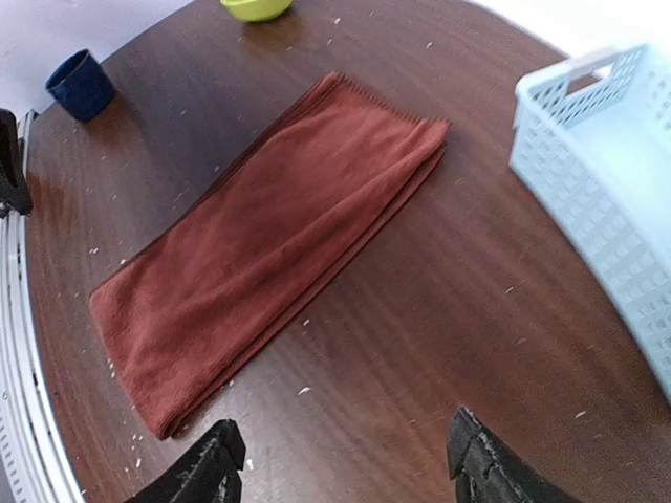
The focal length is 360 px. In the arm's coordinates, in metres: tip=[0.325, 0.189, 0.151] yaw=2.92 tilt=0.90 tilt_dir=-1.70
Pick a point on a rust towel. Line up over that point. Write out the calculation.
Rust towel: at (190, 309)
Going straight down, the gripper lands at: (373, 428)
Gap right in the picture ≈ -0.135 m
Gap up in the picture ≈ 0.084 m
Picture right, in the arm's axes = (cos(yaw), sin(yaw)) = (cos(2.92), sin(2.92)) = (-0.976, 0.220)
Picture up, in the arm's axes = (-sin(yaw), cos(yaw)) = (-0.220, -0.976)
Move = gap right × picture right + gap up × picture up = -0.135 × (-0.976, 0.220) + 0.084 × (-0.220, -0.976) = (0.113, -0.112) m
Goal = tip + move = (0.325, 0.189) + (0.113, -0.112) = (0.438, 0.077) m
Distance to move = √(0.113² + (-0.112)²) = 0.159 m
Lined up before moving (within 0.02 m)? 0.159 ≥ 0.02, so no
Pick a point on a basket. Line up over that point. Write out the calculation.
Basket: at (592, 146)
Going straight down, the gripper lands at: (373, 428)
Gap right in the picture ≈ 0.230 m
Gap up in the picture ≈ 0.218 m
Picture right, in the arm's axes = (cos(yaw), sin(yaw)) = (cos(2.92), sin(2.92)) = (-0.976, 0.220)
Picture up, in the arm's axes = (-sin(yaw), cos(yaw)) = (-0.220, -0.976)
Move = gap right × picture right + gap up × picture up = 0.230 × (-0.976, 0.220) + 0.218 × (-0.220, -0.976) = (-0.272, -0.162) m
Goal = tip + move = (0.325, 0.189) + (-0.272, -0.162) = (0.053, 0.027) m
Distance to move = √((-0.272)² + (-0.162)²) = 0.317 m
Lined up before moving (within 0.02 m)? 0.317 ≥ 0.02, so no
